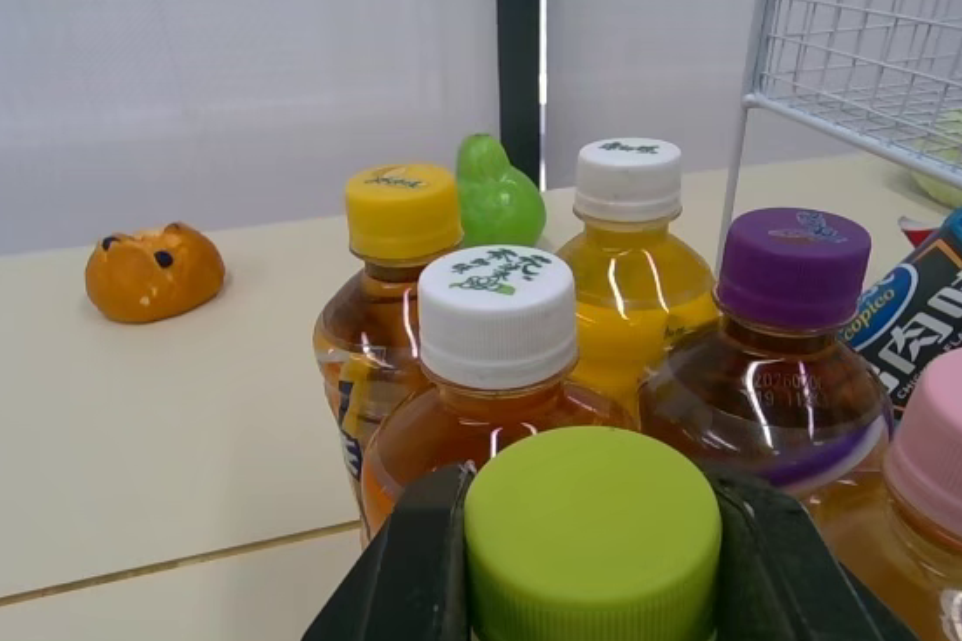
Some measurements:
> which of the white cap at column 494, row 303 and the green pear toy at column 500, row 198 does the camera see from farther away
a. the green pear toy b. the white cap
a
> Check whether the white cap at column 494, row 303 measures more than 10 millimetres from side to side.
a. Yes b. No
a
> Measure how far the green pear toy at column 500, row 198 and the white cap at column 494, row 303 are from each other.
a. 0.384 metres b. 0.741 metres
a
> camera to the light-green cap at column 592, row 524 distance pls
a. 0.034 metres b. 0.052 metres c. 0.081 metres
c
